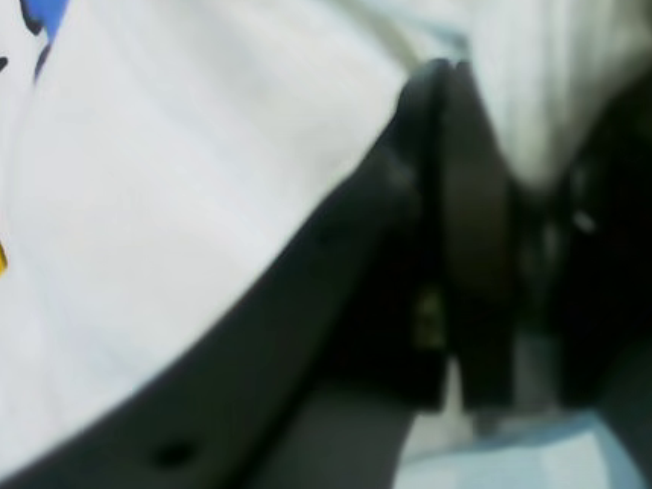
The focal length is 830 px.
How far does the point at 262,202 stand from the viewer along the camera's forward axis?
6.07 inches

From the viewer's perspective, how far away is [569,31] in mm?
88

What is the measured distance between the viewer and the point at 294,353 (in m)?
0.073

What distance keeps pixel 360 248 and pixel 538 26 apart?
32 mm

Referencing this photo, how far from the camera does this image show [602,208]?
0.088 m

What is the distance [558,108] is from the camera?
91mm

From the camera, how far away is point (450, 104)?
99 mm

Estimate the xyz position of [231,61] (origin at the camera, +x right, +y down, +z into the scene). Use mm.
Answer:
(-16, -32, 155)

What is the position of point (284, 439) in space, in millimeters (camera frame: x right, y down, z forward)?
(-2, 14, 67)

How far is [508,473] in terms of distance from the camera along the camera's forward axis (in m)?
0.140

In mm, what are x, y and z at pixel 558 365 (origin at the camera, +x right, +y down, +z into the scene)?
(28, 15, 100)

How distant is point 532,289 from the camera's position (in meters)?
0.095

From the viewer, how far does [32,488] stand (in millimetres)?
64
